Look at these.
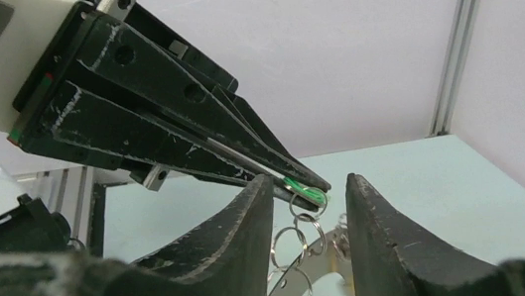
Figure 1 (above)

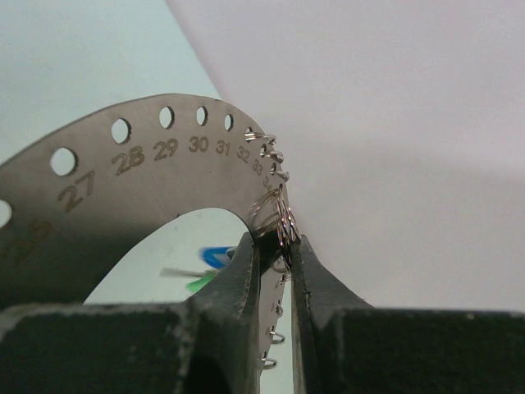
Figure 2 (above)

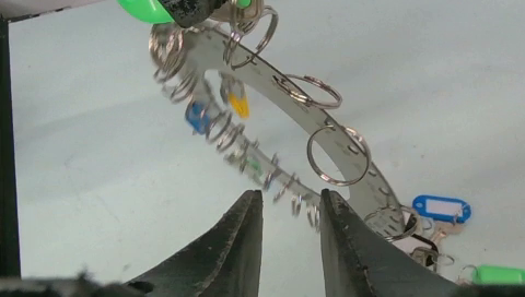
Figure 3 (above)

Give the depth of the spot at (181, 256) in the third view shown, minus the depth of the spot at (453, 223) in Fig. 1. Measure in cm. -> -55.5 cm
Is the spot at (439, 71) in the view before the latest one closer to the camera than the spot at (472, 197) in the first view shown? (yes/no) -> yes
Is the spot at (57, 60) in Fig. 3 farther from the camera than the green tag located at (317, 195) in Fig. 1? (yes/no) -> yes
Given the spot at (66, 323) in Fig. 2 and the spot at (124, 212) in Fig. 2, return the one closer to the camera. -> the spot at (66, 323) in Fig. 2
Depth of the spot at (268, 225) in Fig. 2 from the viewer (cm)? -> 13.6 cm
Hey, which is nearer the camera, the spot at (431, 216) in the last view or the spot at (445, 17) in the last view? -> the spot at (431, 216) in the last view
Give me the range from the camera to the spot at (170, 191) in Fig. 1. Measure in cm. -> 73.3 cm
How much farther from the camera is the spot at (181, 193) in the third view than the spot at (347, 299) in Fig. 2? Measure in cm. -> 34.8 cm
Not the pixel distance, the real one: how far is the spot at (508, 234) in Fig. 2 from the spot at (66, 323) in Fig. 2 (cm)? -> 60.4 cm
